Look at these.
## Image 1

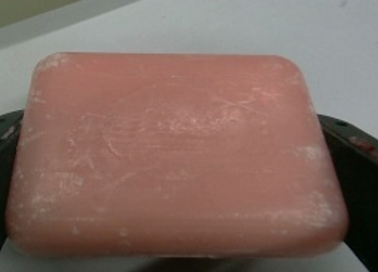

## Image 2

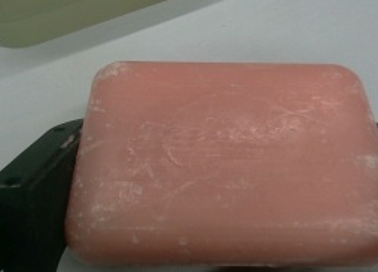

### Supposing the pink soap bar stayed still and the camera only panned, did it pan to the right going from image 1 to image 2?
no

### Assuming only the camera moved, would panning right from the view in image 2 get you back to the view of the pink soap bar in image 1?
yes

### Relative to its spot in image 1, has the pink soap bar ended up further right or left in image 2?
right

